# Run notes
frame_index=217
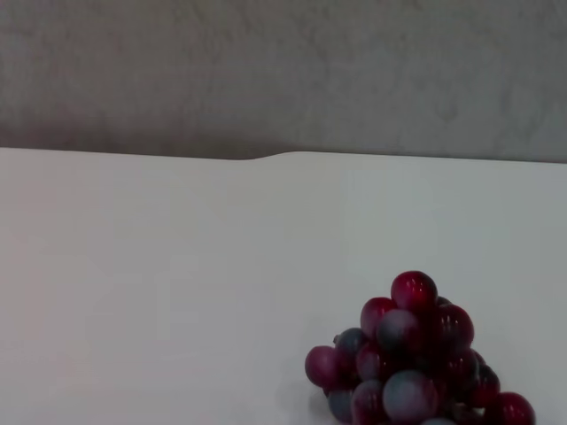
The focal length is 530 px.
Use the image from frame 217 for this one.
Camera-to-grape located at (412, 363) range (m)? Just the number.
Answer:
0.231
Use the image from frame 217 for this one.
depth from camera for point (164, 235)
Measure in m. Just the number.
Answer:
0.401
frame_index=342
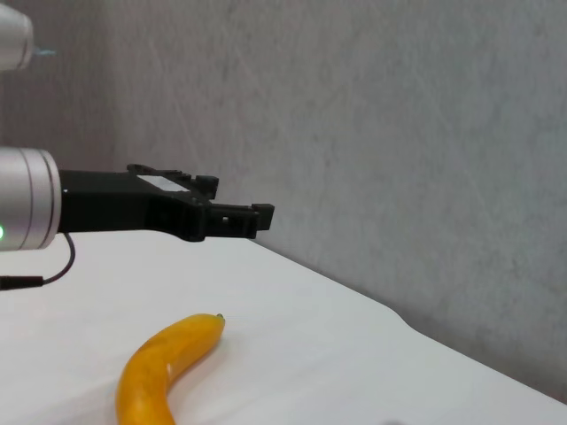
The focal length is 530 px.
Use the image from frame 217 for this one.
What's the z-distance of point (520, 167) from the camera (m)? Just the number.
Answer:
0.484
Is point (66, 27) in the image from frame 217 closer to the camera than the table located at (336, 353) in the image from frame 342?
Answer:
Yep
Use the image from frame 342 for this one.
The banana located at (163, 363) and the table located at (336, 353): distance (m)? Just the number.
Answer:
0.196
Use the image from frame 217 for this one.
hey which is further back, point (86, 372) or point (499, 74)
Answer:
point (499, 74)
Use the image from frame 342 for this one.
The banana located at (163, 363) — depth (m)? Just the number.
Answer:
0.466
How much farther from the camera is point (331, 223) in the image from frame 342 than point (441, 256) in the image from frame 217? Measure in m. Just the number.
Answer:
0.373
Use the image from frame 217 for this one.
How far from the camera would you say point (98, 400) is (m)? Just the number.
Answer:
0.277
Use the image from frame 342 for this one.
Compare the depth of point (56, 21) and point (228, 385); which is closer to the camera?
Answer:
point (228, 385)
